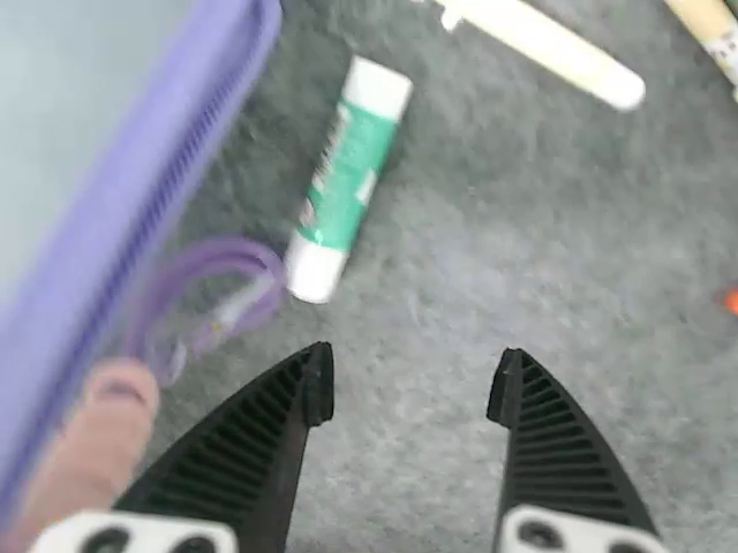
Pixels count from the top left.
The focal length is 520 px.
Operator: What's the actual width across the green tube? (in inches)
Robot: 0.8 inches.
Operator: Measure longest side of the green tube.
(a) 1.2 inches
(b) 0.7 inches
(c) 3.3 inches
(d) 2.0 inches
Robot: (c)
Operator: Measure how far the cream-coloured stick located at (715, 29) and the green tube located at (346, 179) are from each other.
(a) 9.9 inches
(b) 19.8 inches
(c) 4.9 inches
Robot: (c)
